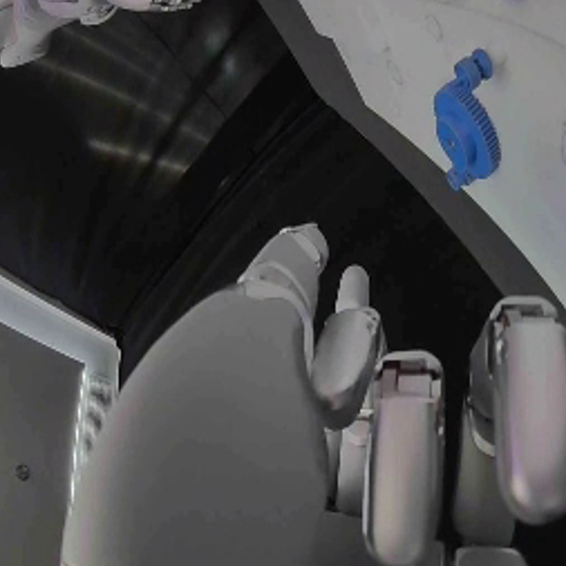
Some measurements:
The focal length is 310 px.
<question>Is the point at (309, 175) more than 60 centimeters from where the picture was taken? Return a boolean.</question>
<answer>true</answer>
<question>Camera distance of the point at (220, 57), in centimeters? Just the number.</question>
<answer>113.2</answer>
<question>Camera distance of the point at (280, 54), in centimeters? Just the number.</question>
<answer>117.4</answer>
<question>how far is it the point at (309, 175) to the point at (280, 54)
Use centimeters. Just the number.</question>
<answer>54.5</answer>
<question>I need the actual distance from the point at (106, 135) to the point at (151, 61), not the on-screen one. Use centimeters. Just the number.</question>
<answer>32.2</answer>
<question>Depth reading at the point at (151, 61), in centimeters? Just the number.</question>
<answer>106.7</answer>
